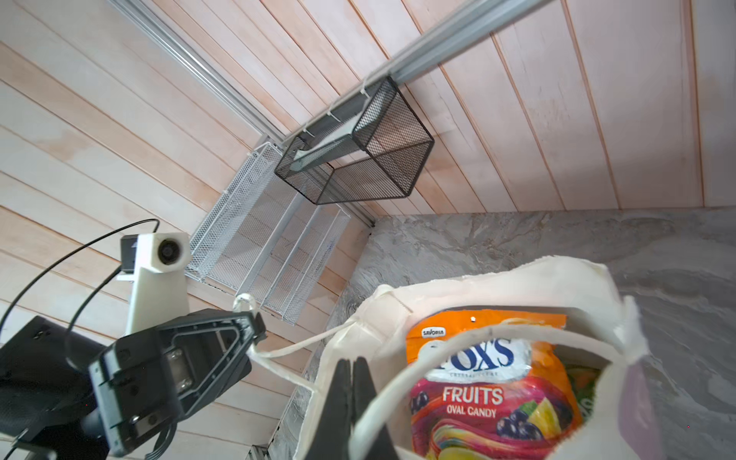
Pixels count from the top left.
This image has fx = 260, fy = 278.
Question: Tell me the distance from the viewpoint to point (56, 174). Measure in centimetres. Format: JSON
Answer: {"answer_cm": 52.9}

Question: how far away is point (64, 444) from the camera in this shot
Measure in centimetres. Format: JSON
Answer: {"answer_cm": 20.7}

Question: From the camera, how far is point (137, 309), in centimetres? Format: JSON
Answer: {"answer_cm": 20.2}

